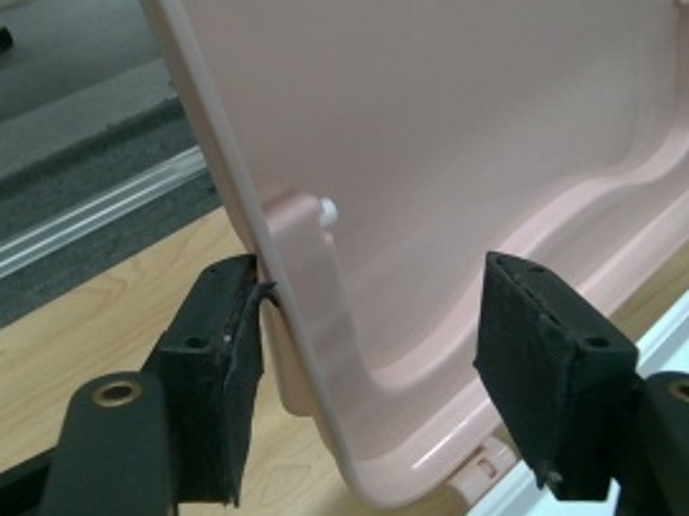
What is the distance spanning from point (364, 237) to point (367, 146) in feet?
0.076

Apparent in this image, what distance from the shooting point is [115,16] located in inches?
65.36

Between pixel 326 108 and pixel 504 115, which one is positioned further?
pixel 504 115

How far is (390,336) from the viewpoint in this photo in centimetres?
15.7

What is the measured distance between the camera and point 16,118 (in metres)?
1.360

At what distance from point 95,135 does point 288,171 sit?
138.5 cm

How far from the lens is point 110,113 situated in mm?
1384

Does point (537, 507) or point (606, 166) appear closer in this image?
point (606, 166)

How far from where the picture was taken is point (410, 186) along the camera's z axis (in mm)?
154

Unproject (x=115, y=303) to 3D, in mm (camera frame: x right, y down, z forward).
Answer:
(-147, 29, 347)

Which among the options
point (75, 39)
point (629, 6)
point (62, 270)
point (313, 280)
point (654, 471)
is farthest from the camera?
point (75, 39)

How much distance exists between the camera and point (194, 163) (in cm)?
128.0

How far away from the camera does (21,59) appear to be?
59.57 inches

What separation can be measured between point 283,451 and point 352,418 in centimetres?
16.6

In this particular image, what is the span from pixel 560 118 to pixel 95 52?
5.420 feet

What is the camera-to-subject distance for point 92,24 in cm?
163.0

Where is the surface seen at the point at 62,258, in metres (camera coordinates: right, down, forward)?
(-0.583, 0.000, 1.106)

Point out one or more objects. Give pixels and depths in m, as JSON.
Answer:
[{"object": "lid", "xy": [486, 115], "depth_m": 0.170}]
